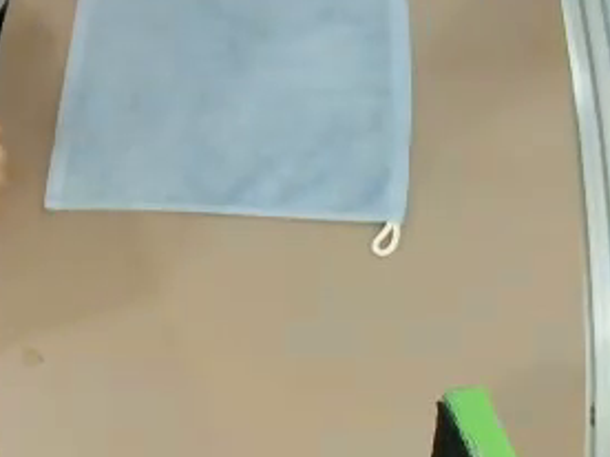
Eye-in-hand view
* **point (511, 149) distance to camera (inches):** 29.4
* **distance from point (321, 195) to point (385, 45) (inches):** 6.8
* **distance camera to point (385, 45) (inches):** 31.0
* **point (485, 246) range from camera (inches):** 28.3
* **dist point (511, 149) to point (485, 246) (inches):** 4.0
* **point (69, 391) depth (inches):** 26.9
* **depth to point (456, 228) (inches):** 28.5
